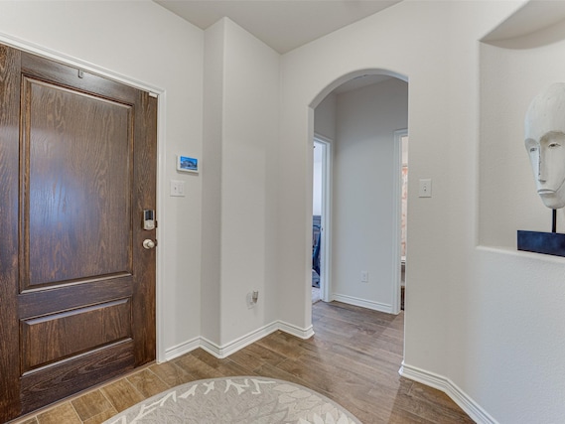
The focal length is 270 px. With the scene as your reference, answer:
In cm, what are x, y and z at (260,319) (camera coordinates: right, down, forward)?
(-18, 93, 237)

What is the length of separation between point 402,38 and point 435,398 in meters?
2.27

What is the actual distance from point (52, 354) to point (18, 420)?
0.31 meters

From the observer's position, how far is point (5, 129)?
140 cm

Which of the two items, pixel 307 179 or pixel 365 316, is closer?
pixel 307 179

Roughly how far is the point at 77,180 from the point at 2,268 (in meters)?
0.55

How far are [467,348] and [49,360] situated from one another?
7.57ft

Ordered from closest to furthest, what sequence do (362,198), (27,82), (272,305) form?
(27,82) < (272,305) < (362,198)

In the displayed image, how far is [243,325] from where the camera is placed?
7.29ft

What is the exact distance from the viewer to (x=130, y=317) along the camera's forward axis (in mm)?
1856

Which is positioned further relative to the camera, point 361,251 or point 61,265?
point 361,251

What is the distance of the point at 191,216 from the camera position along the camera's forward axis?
84.7 inches

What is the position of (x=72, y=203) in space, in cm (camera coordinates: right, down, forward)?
(-119, -5, 162)

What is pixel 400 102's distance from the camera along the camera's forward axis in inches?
111

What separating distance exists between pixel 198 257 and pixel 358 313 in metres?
1.79

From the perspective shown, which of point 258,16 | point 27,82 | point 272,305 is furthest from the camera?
point 272,305

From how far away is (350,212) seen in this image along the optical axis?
125 inches

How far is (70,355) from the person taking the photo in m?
1.63

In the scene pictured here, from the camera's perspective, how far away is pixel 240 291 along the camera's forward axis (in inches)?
86.6

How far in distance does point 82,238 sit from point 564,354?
7.81 ft

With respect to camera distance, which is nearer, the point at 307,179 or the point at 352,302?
the point at 307,179

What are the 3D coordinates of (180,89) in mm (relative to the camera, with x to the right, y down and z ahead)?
(-765, -920, 2093)

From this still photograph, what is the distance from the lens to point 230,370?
1.87m
